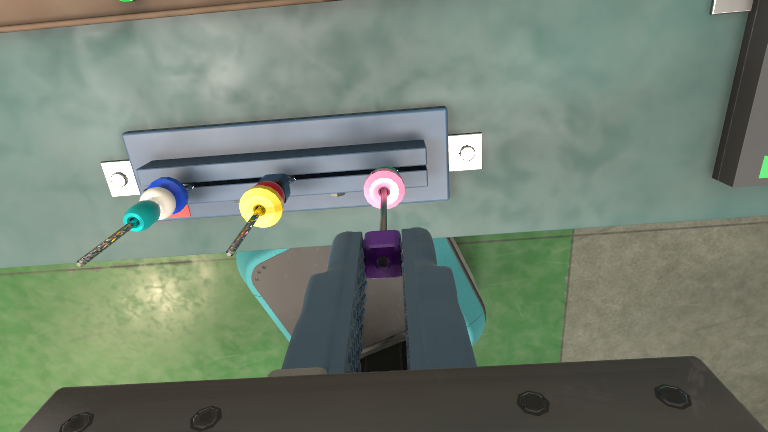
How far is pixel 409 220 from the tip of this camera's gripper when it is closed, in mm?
136

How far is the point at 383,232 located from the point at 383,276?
0.053ft

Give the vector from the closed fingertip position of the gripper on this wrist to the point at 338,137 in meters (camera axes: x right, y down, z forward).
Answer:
(-0.028, -0.062, 0.104)

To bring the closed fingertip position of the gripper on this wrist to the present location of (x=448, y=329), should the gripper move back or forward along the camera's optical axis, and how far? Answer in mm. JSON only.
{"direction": "back", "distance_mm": 60}

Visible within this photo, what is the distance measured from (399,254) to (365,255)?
1.2 centimetres

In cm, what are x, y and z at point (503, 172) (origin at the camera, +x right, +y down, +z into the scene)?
(7.7, -2.8, 28.4)

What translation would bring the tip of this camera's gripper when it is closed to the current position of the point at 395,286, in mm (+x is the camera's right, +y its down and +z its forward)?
(24, 133, 749)

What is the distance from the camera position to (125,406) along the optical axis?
0.235ft

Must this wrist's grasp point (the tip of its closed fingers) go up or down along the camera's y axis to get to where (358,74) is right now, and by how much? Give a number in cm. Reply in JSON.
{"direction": "up", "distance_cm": 9.8}

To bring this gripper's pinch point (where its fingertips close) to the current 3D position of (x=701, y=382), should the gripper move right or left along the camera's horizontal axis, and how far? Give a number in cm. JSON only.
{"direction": "right", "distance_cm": 4.9}

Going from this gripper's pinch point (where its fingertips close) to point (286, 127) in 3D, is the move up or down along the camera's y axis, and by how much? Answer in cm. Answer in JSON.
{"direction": "up", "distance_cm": 6.7}

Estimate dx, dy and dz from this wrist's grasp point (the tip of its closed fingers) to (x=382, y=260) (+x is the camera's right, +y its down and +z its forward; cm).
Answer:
(0.0, 0.2, -0.4)

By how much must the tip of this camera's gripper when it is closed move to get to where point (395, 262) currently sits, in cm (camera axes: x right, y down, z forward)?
(0.4, 0.2, -1.0)

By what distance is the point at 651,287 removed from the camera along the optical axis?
122.3cm

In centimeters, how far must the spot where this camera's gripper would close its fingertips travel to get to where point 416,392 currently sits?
9.4

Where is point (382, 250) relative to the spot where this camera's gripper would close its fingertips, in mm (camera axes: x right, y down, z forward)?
(0, -2, -12)

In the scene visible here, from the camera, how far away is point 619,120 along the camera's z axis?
27.0cm

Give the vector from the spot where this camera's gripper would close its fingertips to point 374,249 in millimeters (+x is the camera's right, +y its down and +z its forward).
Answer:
(-3, -2, -12)

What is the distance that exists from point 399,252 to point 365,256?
1.2cm

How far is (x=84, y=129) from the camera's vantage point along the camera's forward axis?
275 millimetres
